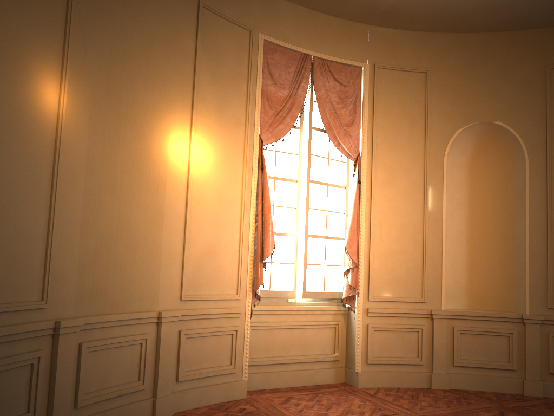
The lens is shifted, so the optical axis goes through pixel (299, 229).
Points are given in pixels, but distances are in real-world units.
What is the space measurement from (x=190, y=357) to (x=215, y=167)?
1796 mm

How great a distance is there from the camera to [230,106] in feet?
15.7

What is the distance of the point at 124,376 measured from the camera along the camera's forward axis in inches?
149

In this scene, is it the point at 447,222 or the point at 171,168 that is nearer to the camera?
the point at 171,168

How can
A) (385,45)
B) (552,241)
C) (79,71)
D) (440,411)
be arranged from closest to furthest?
(79,71) < (440,411) < (552,241) < (385,45)

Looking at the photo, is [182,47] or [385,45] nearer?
[182,47]

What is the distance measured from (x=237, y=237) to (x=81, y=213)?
169 centimetres

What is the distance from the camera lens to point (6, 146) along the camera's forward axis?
2.74 metres

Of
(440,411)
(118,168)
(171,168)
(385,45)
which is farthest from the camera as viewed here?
(385,45)

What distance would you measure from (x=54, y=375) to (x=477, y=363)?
4386mm

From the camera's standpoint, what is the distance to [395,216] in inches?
223

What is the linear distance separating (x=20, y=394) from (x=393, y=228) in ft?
13.2

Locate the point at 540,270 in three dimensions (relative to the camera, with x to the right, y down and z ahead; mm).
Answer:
(2745, 458, 5452)

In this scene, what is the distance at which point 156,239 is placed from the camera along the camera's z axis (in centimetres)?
407

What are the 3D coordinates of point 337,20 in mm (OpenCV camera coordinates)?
(455, -2466, 5644)

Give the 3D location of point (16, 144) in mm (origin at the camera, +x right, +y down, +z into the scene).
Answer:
(-1661, -504, 2820)

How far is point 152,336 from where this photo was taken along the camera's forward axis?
4.03 m

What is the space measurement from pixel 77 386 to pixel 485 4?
17.8ft

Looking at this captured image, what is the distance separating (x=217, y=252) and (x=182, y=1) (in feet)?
7.60

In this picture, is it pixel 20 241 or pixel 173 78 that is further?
pixel 173 78

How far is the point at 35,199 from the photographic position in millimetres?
2984

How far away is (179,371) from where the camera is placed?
13.9 ft

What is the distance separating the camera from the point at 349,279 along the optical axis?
545 cm
